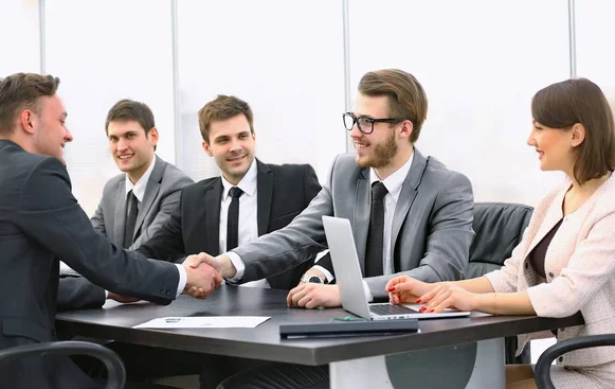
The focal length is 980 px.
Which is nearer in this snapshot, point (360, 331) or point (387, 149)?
point (360, 331)

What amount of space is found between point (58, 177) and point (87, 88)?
6.32 metres

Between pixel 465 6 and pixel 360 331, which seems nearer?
pixel 360 331

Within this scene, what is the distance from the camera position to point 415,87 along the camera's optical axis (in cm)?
384

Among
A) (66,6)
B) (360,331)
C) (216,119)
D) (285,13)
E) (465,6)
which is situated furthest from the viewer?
(66,6)

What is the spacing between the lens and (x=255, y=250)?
153 inches

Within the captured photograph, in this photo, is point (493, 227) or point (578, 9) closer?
point (493, 227)

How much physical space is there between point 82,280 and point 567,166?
67.8 inches

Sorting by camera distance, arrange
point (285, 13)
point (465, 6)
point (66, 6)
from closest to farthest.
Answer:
1. point (465, 6)
2. point (285, 13)
3. point (66, 6)

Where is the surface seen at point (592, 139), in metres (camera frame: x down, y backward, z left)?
(-0.17, -3.01, -0.88)

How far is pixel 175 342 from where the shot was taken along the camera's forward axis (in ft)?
8.84

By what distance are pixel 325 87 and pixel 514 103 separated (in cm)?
168

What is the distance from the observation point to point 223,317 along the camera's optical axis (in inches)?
118

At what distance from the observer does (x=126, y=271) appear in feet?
10.4

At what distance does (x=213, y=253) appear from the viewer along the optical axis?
14.6 ft

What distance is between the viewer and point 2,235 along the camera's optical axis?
9.65ft

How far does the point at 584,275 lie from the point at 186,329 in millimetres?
1162

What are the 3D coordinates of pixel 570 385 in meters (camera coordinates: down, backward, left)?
(0.57, -2.90, -0.78)

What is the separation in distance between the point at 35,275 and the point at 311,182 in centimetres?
192

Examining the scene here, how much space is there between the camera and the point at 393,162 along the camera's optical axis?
149 inches

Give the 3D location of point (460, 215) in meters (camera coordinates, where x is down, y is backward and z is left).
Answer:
(0.08, -3.67, -0.58)

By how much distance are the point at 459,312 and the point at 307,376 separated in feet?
1.80

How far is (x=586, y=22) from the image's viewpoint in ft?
18.1
